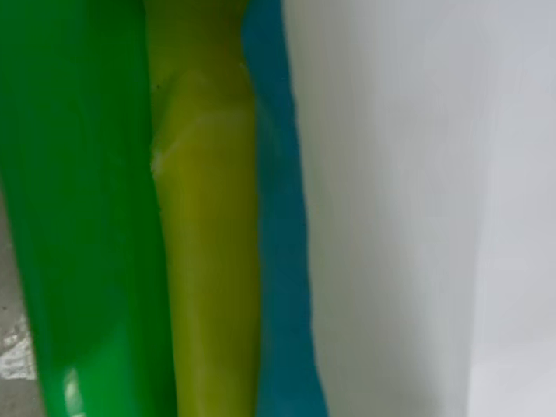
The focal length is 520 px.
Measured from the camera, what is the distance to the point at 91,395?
0.12 meters

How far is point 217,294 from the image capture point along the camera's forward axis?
0.623 ft

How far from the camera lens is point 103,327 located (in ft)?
0.41

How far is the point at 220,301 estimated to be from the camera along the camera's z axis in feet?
0.62
